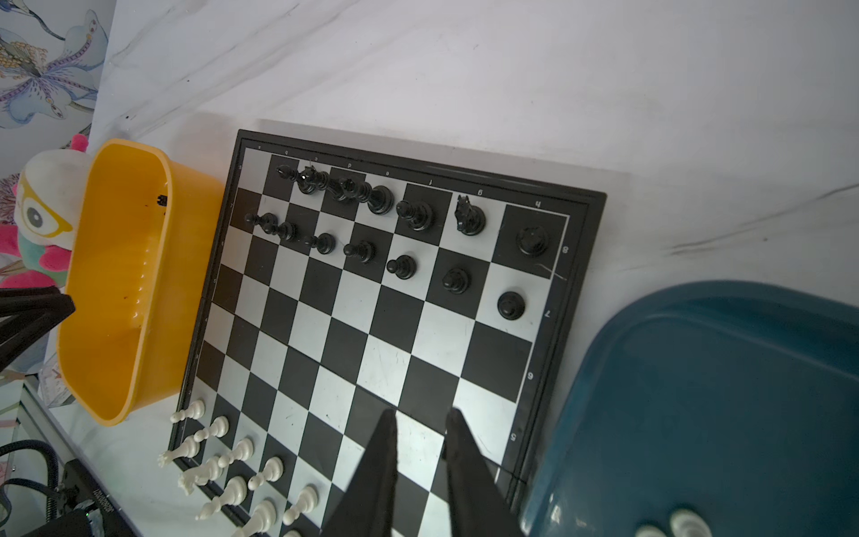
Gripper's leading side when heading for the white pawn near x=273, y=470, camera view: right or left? left
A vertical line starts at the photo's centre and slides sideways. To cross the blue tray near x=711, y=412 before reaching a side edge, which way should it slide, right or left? right
